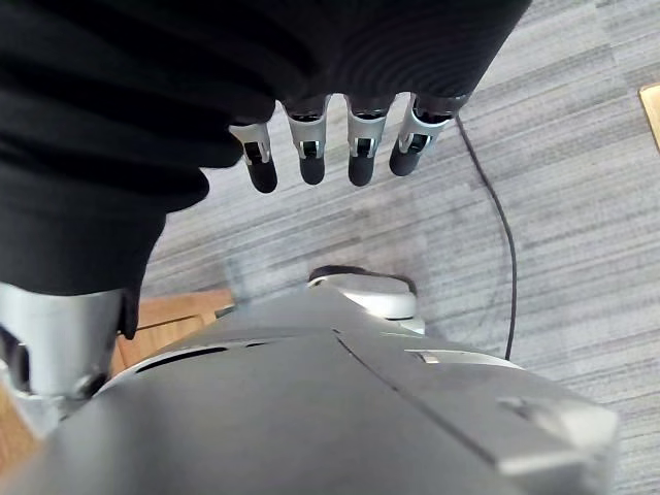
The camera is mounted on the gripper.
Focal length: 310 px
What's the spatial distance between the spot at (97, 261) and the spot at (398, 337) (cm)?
Approximately 10.2 centimeters
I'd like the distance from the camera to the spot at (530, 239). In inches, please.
Approximately 19.8 inches
